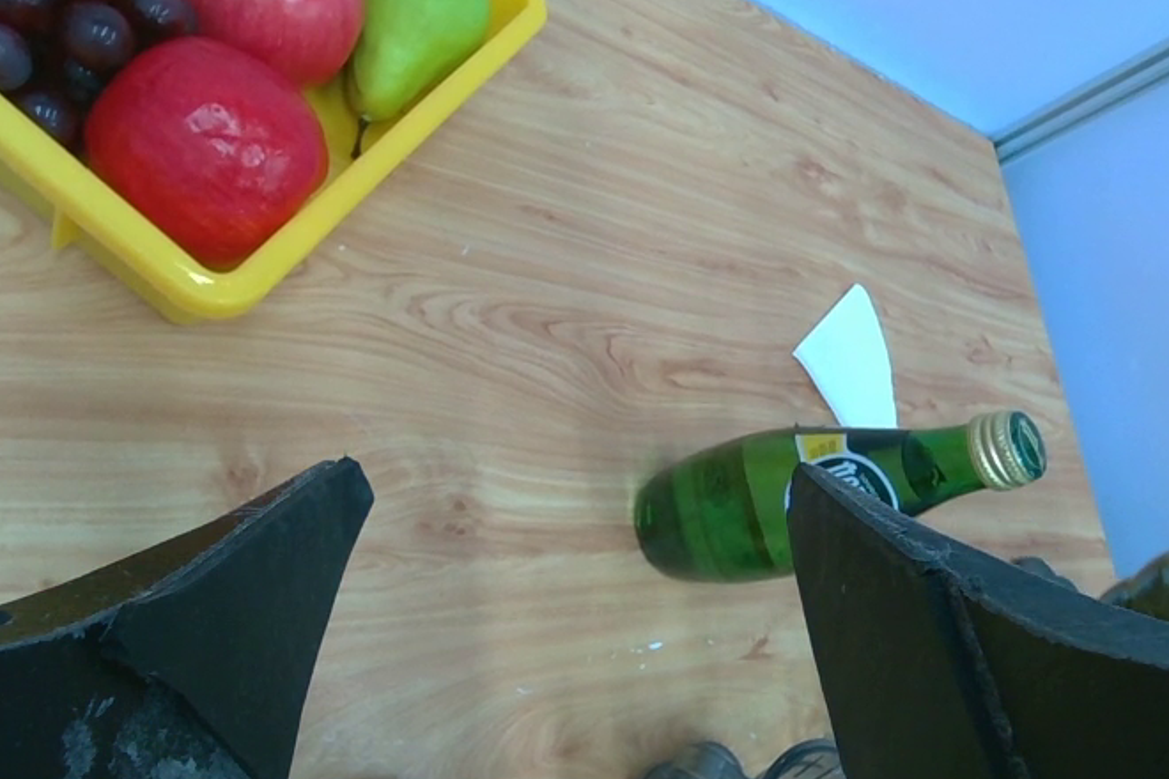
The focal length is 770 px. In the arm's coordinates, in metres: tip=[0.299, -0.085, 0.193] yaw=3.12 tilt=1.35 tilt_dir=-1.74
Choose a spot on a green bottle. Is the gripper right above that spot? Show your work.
Green bottle: pixel (712, 503)
Spot straight below the gripper: (297, 595)
Gap right in the image: about 0.165 m
Gap up in the image: about 0.050 m
Image right, in the arm's axes = (cos(yaw), sin(yaw)) = (cos(3.12), sin(3.12)) = (-1.000, 0.022)
Image up, in the arm's axes = (-sin(yaw), cos(yaw)) = (-0.022, -1.000)
Move = gap right * image right + gap up * image up = 0.165 * (-1.000, 0.022) + 0.050 * (-0.022, -1.000) = (-0.166, -0.046) m
New position = tip + move = (0.299, -0.085) + (-0.166, -0.046) = (0.133, -0.131) m
Distance to move = sqrt((-0.166)^2 + (-0.046)^2) = 0.172 m
Lined up (within 0.02 m)? 0.172 >= 0.02, so no
